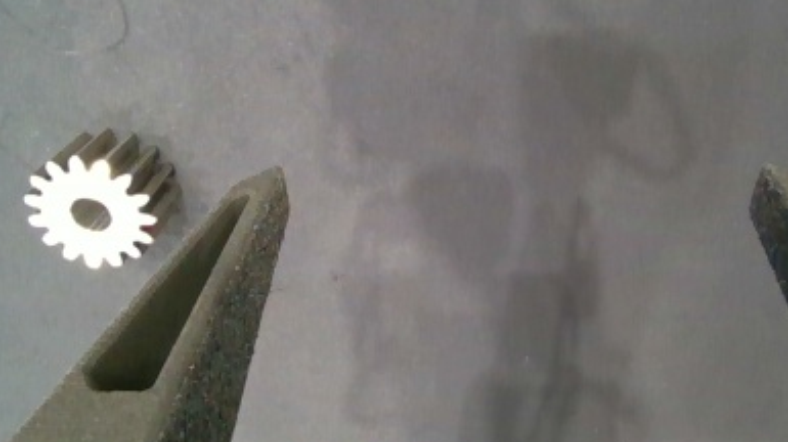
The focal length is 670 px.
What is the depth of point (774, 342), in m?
0.35
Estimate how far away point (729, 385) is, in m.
0.36
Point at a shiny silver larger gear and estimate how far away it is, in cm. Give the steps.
Pixel: (103, 197)
Edge pixels: (57, 244), (154, 147)
Apparent size = √((154 - 57)² + (244 - 147)²) = 137 px
Actual size ≈ 5.4 cm
Depth = focal length · actual size / apparent size = 670 · 5.4 / 137 = 26.4 cm
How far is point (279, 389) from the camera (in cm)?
35.0
